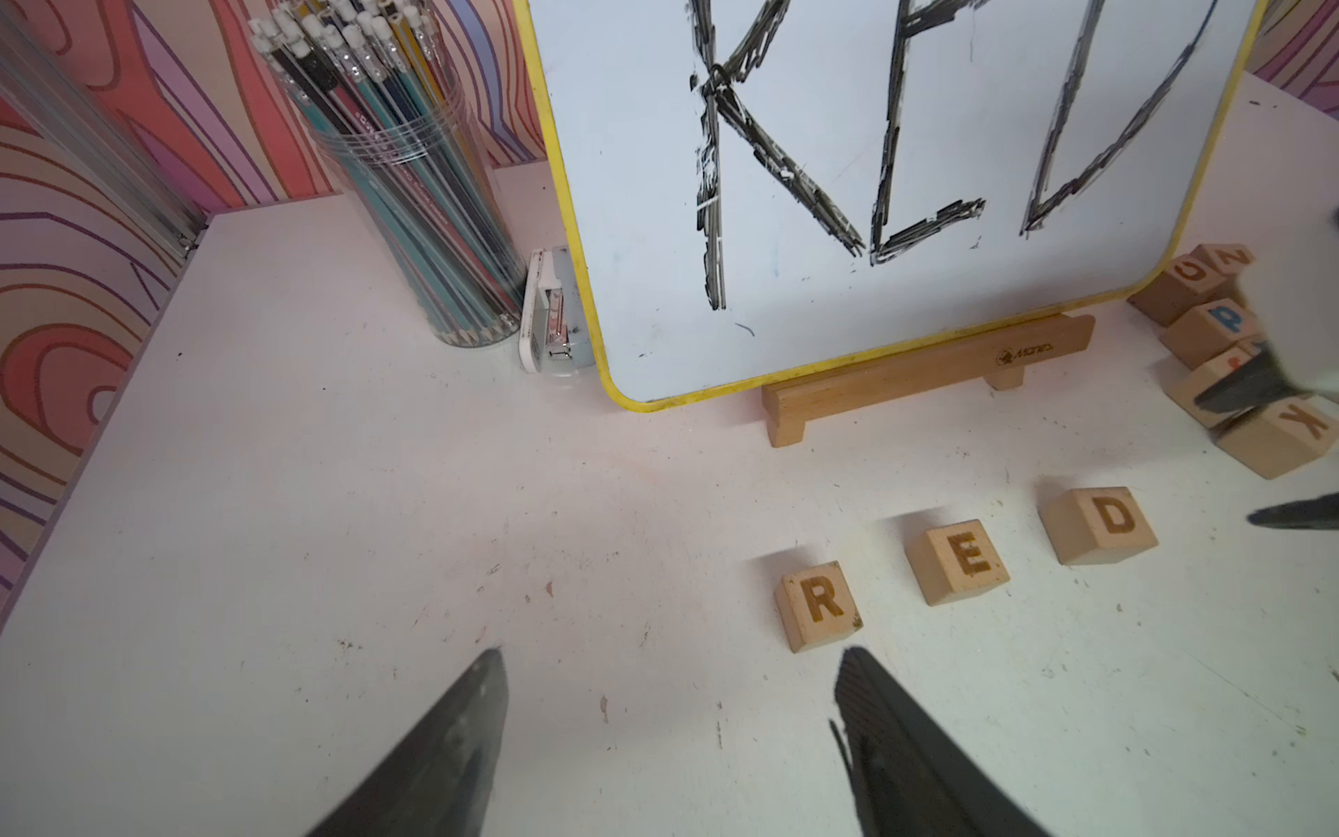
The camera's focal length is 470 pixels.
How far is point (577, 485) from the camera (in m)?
0.28
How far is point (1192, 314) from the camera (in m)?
0.31
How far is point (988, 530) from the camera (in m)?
0.26
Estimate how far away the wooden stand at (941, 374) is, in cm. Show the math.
True size: about 19.4 cm
Edges: (767, 418), (1091, 337)
Size in the image = sqrt((1091 - 767)^2 + (418 - 337)^2) = 334 px
Depth = focal length * true size / size in the image = 470 * 19.4 / 334 = 27.3 cm
